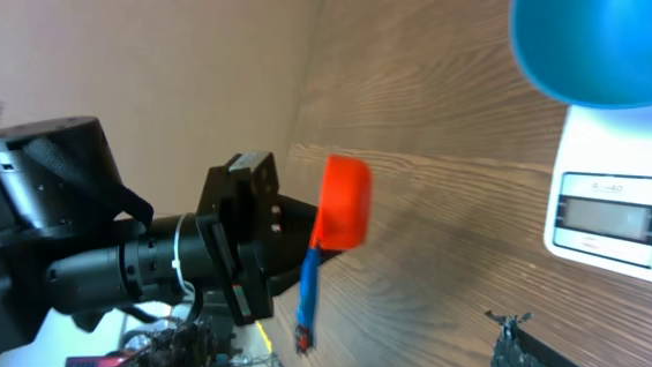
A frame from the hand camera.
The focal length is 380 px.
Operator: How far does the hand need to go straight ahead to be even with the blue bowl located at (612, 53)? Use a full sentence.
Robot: Looking down the gripper's axis, the fingertips are behind the blue bowl by 188 millimeters.
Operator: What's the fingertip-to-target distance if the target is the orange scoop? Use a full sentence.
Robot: The distance separating the orange scoop from the fingertips is 136 millimeters.
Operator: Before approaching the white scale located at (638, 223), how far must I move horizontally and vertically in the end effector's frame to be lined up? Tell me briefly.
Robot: Go 173 millimeters right and 34 millimeters down.
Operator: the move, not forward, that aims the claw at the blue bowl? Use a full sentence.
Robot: Aiming the tool tip at the blue bowl without moving forward requires 163 millimeters right and 61 millimeters up.
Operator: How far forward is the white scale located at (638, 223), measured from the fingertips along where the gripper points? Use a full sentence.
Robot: Ignoring sideways offset, the white scale is ahead of the fingertips along the gripper's pointing direction by 133 millimeters.
